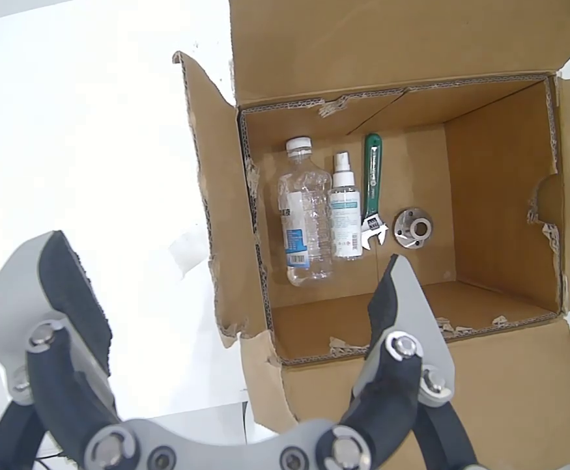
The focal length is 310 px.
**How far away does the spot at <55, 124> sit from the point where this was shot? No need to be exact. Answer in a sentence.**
By my estimate, the spot at <55, 124> is 37 centimetres from the camera.

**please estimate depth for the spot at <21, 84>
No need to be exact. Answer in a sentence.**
Relative to the camera, the spot at <21, 84> sits at a depth of 36 centimetres.

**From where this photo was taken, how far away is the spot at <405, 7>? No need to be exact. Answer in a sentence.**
The spot at <405, 7> has a depth from the camera of 22 centimetres.

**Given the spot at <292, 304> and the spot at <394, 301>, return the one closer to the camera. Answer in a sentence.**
The nearer to the camera, of the spot at <292, 304> and the spot at <394, 301>, is the spot at <394, 301>.

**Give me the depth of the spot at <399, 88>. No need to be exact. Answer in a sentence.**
The spot at <399, 88> has a depth from the camera of 30 centimetres.

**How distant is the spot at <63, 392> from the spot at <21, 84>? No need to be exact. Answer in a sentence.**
The direct distance between the spot at <21, 84> and the spot at <63, 392> works out to 49 centimetres.

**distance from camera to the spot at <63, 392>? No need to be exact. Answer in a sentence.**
The estimated depth of the spot at <63, 392> from the camera is 6 centimetres.

